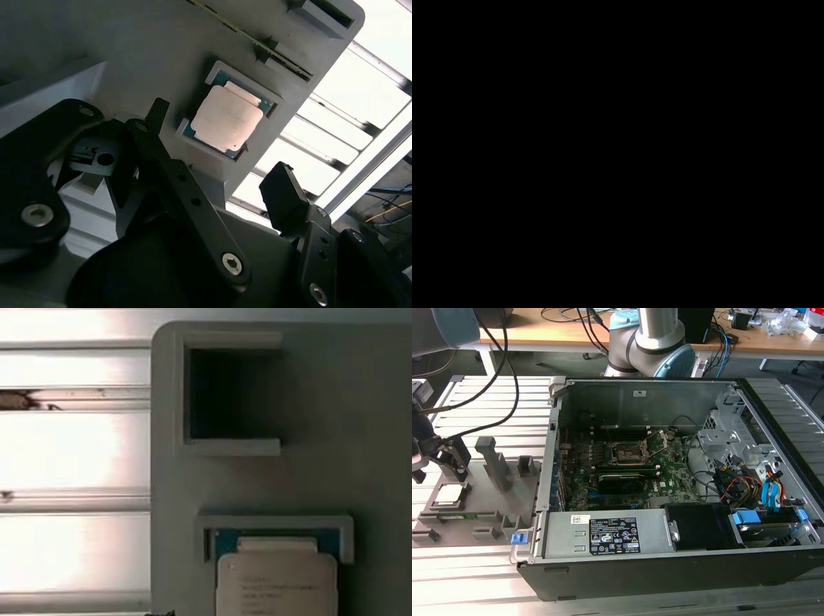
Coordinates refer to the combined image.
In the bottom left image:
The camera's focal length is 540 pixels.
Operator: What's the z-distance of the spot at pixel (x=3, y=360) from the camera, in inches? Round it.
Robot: 9 inches.
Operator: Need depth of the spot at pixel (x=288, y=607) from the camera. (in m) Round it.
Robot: 0.19 meters.
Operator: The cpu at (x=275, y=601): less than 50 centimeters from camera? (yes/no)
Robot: Yes.
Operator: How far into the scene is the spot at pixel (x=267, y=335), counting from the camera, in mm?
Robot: 163 millimeters.
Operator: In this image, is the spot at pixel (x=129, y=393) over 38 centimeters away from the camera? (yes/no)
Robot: No.
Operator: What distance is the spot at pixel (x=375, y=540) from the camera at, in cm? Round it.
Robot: 20 centimeters.
